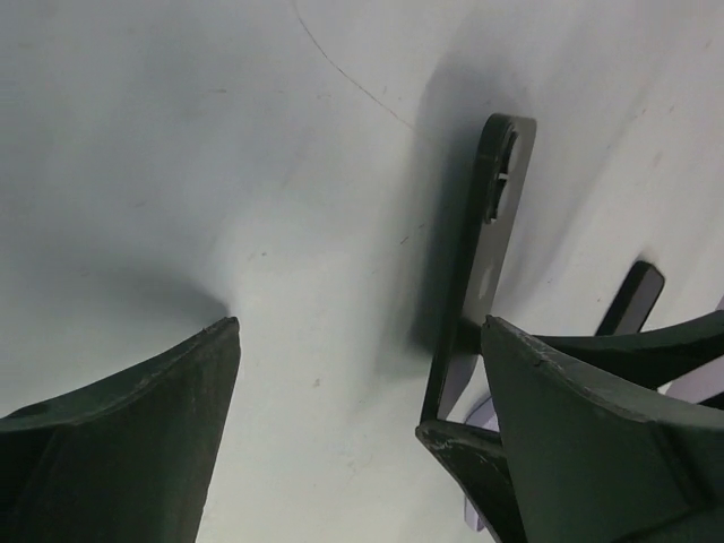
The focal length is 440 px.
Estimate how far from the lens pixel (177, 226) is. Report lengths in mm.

Looks like 129 mm.

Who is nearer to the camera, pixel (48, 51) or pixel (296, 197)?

Pixel (48, 51), by the look of it.

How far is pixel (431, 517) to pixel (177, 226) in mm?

Somewhere around 294 mm.

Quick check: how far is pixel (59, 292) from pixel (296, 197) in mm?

Just about 73 mm.

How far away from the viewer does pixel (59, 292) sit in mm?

About 116 mm from the camera.

